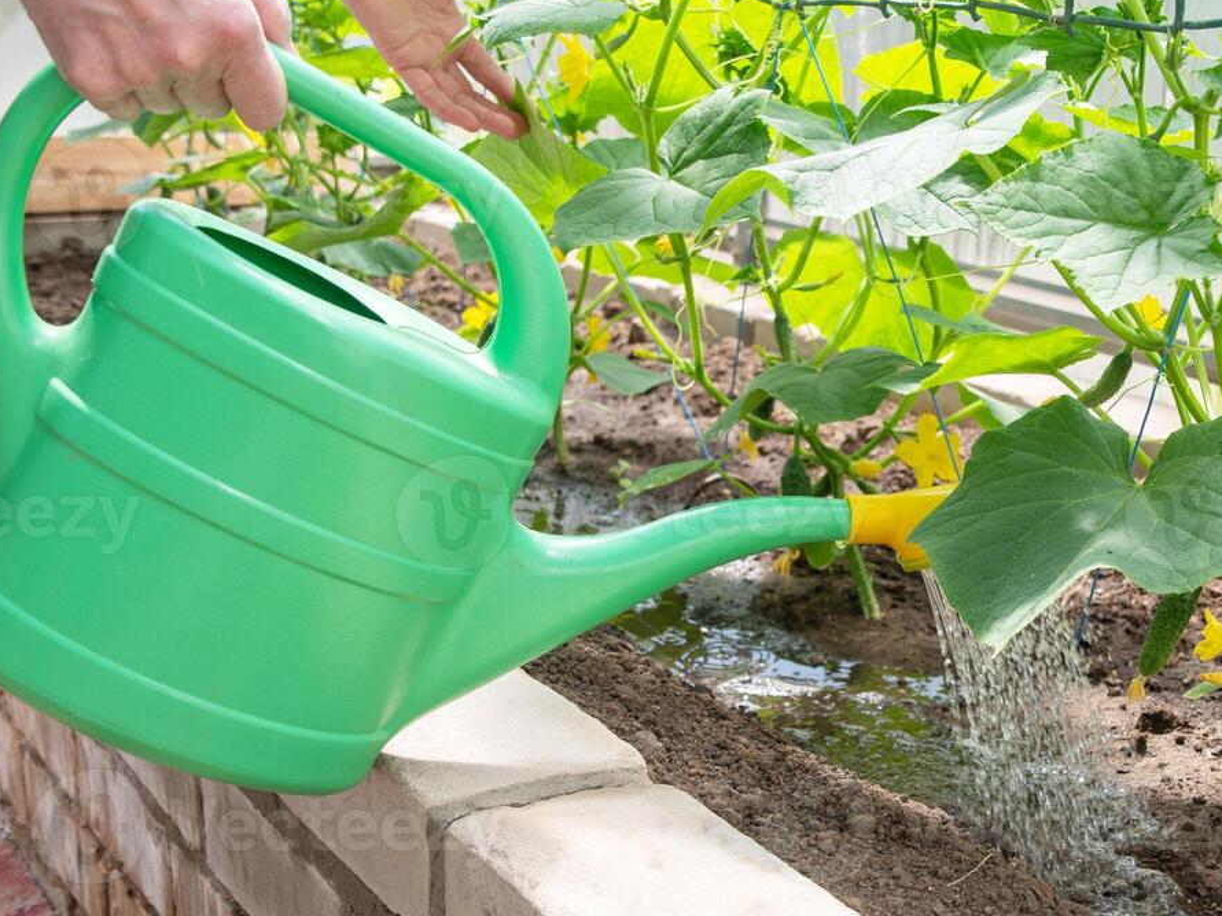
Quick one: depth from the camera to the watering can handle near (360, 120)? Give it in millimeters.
Depth: 1321 millimeters.

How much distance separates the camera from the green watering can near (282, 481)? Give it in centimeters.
About 130.8 centimeters.

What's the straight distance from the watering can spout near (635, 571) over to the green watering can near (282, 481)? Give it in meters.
They're about 0.243 meters apart.

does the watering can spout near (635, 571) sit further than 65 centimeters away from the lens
Yep

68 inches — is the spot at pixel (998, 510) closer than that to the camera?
Yep

